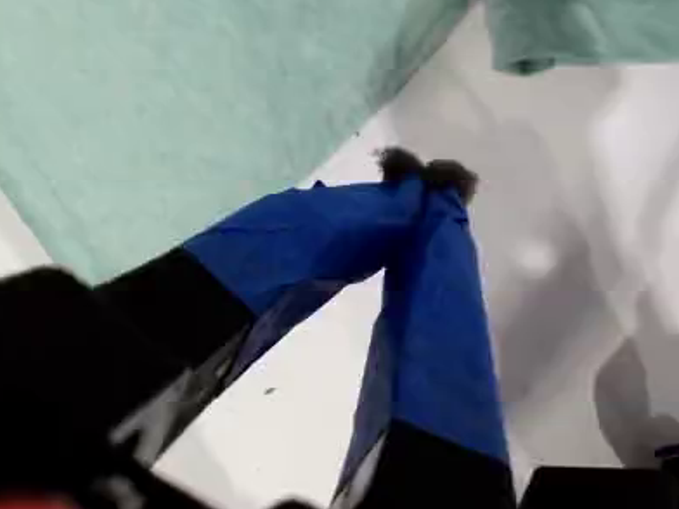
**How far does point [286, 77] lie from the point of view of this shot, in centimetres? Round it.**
About 28 centimetres from the camera.

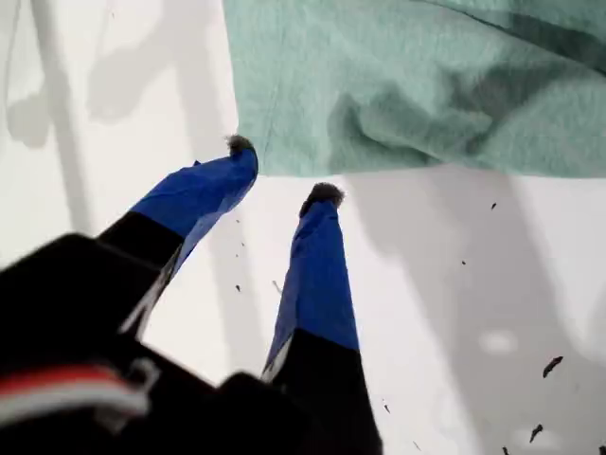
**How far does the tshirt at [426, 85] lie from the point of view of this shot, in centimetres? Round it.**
About 19 centimetres from the camera.

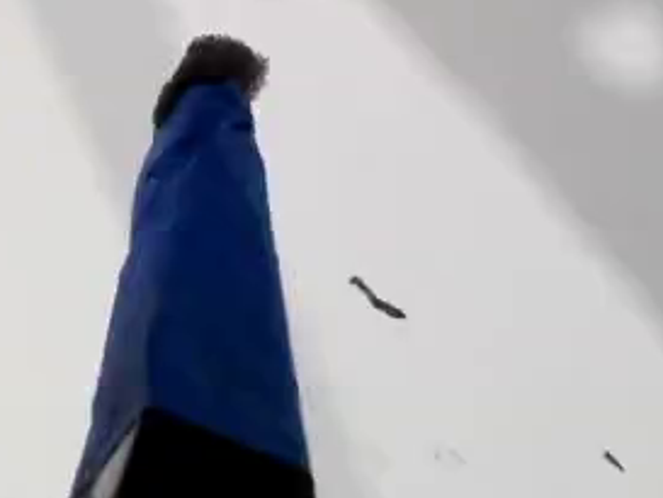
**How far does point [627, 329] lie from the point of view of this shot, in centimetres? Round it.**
About 19 centimetres from the camera.

